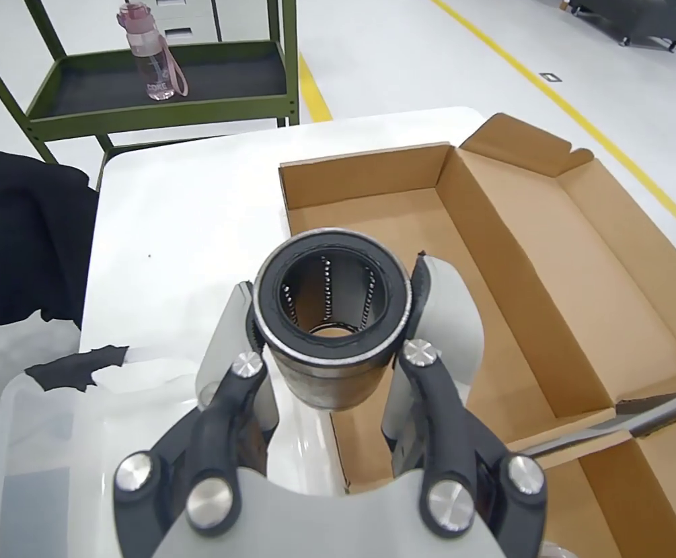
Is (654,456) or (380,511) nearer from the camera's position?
(380,511)

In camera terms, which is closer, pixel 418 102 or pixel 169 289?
pixel 169 289

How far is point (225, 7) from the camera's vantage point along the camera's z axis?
142.3 centimetres

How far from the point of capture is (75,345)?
0.92 m

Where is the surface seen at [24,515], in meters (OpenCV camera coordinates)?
(-0.198, 0.149, 0.185)

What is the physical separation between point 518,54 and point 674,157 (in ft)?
3.68

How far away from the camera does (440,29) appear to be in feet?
6.95

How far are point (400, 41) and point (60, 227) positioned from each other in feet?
7.45

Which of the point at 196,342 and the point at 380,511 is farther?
the point at 196,342

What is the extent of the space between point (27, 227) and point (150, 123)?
1.633ft

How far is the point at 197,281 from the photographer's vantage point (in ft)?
1.17

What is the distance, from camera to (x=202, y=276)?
0.36 metres

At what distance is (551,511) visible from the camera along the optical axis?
0.24 metres

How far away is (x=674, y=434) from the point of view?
21.9 centimetres

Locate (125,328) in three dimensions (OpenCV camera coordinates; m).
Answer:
(-0.218, 0.049, 0.328)

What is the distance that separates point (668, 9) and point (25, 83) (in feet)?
13.78

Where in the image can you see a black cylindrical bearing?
(332, 332)

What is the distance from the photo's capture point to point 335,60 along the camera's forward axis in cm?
184.1
